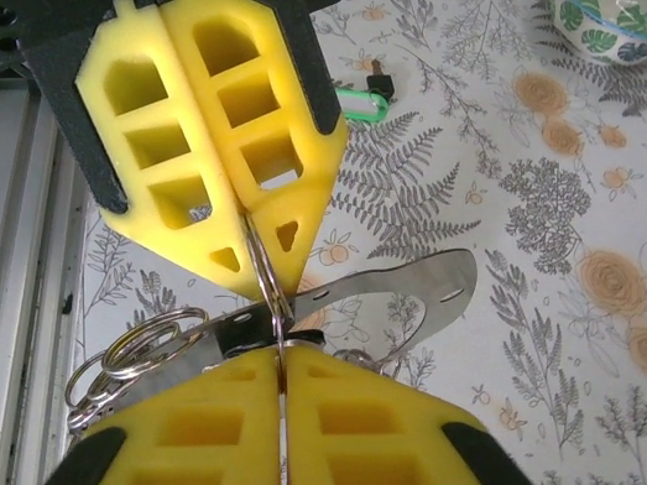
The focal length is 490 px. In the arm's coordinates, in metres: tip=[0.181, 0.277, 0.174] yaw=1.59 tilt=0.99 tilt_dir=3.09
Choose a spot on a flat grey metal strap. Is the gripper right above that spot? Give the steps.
Flat grey metal strap: at (421, 285)
Spot straight below the gripper: (246, 438)
Gap right in the image ≈ 0.044 m
Gap up in the image ≈ 0.029 m
Image right, in the arm's axes = (cos(yaw), sin(yaw)) = (cos(1.59), sin(1.59)) = (-0.019, 1.000)
Image up, in the arm's axes = (-sin(yaw), cos(yaw)) = (-1.000, -0.019)
Move = gap right × image right + gap up × image up = 0.044 × (-0.019, 1.000) + 0.029 × (-1.000, -0.019) = (-0.030, 0.043) m
New position = tip + move = (0.181, 0.277) + (-0.030, 0.043) = (0.151, 0.320) m
Length of the move = √((-0.030)² + 0.043²) = 0.052 m
Lined up (within 0.02 m)? 0.052 ≥ 0.02, so no
